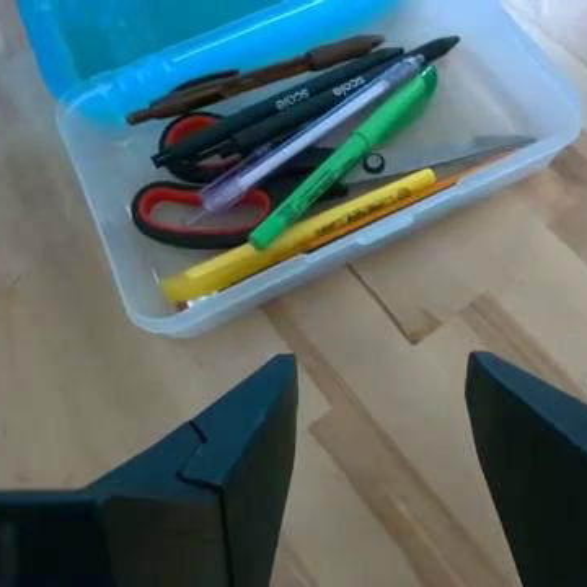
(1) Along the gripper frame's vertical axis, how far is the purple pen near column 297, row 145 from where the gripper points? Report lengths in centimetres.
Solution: Up: 3.2cm
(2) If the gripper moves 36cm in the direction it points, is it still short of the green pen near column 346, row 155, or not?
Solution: No
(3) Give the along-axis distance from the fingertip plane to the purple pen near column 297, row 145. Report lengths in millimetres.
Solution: 165mm
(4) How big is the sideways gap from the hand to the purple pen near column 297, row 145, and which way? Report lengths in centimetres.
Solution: Left: 3.4cm
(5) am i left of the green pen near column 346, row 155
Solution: No
